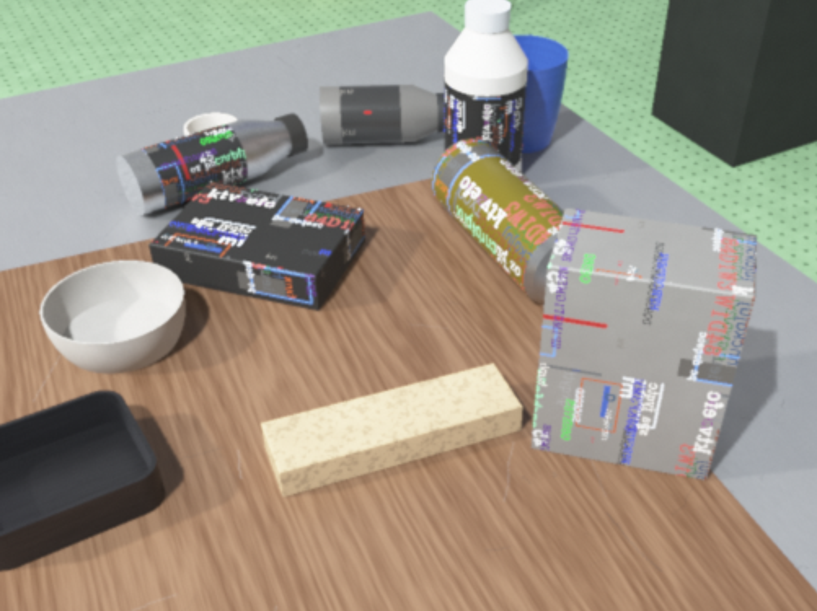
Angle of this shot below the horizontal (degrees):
37°
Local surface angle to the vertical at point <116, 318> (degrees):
90°
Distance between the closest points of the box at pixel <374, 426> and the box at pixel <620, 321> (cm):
0.8 cm
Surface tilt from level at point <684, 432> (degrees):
90°
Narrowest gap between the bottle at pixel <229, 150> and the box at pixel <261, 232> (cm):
1.4 cm
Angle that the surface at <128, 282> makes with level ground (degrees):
77°
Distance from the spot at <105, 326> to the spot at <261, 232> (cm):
11.3 cm
